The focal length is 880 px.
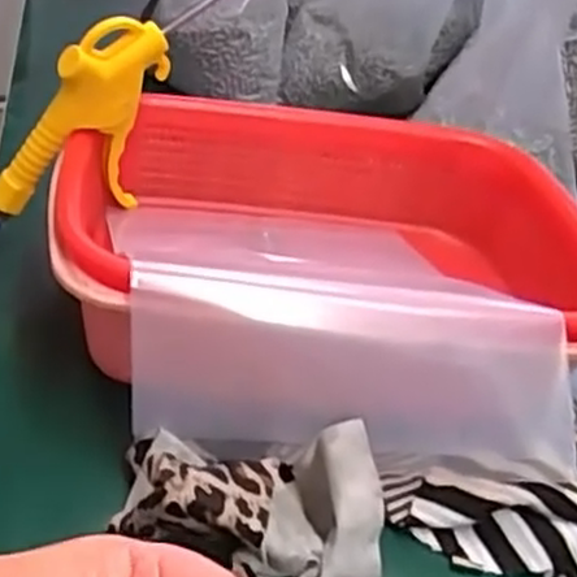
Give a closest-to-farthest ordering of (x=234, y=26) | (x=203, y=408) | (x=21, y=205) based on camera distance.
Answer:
1. (x=203, y=408)
2. (x=21, y=205)
3. (x=234, y=26)

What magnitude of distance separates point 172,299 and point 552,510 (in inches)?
7.58

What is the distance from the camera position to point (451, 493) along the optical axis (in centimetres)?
43.3

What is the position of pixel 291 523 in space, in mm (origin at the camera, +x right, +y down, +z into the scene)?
(-1, 96, 387)

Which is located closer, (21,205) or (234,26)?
(21,205)

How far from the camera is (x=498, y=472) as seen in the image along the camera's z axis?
0.44 m

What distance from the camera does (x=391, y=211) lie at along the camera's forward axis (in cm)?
60.5

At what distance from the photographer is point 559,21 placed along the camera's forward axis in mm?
624

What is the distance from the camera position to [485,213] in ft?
1.95

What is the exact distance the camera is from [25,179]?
494mm

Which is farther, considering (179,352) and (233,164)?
(233,164)

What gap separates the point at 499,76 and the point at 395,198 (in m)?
0.12

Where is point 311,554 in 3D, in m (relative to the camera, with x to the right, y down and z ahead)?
(0.007, 0.106, 0.381)

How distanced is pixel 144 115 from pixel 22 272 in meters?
0.13

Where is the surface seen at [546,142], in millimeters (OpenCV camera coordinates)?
(178, -106, 654)

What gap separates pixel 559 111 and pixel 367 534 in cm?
38.4

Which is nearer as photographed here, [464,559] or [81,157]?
[464,559]

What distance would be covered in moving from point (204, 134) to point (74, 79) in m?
0.12

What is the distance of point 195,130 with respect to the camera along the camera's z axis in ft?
1.86

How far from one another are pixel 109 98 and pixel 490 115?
28.9 cm

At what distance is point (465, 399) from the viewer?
42.1 cm

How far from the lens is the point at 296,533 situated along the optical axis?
0.38 meters

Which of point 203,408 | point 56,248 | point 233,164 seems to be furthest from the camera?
point 233,164
